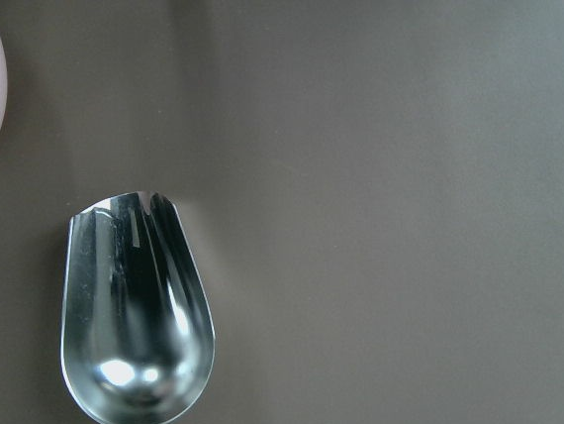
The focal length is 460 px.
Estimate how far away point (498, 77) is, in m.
0.296
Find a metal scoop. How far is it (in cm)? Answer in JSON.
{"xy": [137, 327], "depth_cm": 29.4}
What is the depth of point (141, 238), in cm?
29.8
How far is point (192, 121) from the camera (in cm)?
30.6
